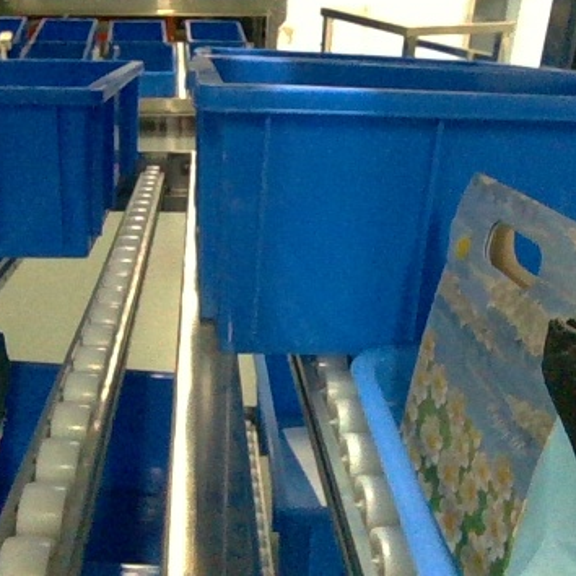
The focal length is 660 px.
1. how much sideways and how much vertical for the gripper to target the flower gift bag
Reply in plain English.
The move is 4.0 inches right and 6.1 inches down.
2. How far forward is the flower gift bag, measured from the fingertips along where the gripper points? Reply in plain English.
Approximately 3.4 inches.
